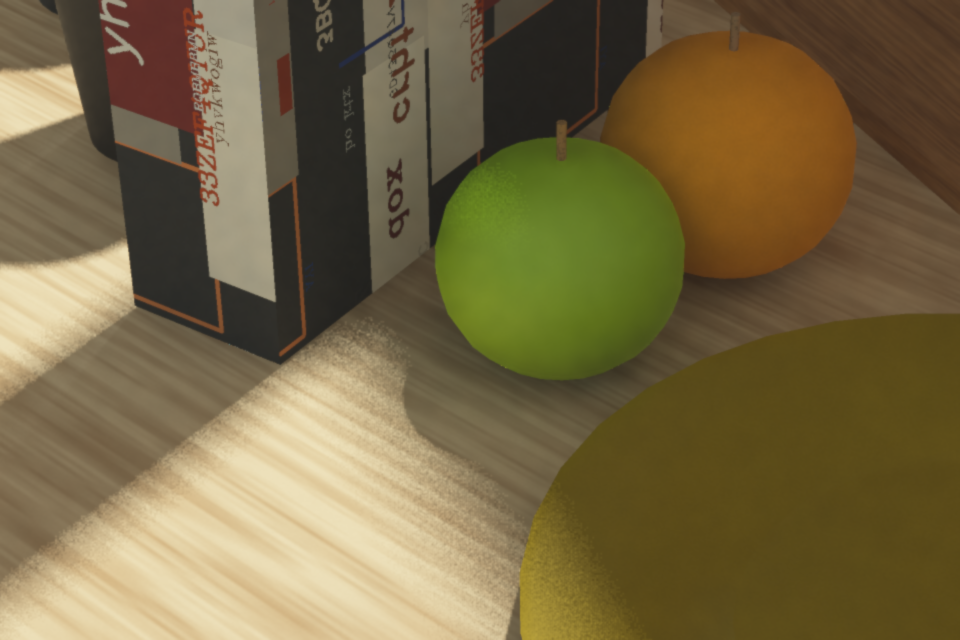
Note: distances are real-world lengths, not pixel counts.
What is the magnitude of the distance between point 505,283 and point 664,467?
59 mm

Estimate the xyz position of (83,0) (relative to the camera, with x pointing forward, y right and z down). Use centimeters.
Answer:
(62.1, -11.3, -9.1)

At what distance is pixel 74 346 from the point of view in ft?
1.895

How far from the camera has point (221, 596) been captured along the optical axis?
1.626 feet

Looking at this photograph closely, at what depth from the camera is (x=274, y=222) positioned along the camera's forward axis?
54.5 cm

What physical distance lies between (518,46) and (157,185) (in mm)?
119

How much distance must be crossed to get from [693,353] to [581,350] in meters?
0.048

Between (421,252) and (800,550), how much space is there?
0.159 metres

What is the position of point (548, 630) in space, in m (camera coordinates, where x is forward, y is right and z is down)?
(0.464, 0.015, 0.066)

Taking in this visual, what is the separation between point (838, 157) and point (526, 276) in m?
0.100

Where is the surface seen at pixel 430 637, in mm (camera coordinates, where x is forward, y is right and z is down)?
(484, -11, 70)

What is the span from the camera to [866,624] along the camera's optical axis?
0.480 m

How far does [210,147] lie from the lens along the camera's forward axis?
54.3 centimetres

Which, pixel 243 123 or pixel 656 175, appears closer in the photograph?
pixel 243 123

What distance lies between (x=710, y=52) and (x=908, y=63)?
5.26 inches

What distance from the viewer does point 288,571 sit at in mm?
502

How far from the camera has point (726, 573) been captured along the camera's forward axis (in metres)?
0.492

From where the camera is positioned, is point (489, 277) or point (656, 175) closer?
point (489, 277)

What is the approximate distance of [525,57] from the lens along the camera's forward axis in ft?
2.053

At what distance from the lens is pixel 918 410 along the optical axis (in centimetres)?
53.6
